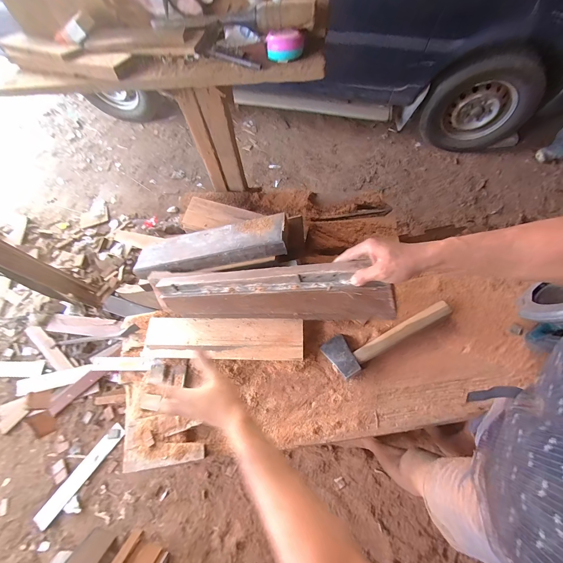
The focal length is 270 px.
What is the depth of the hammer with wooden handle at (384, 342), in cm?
73.3
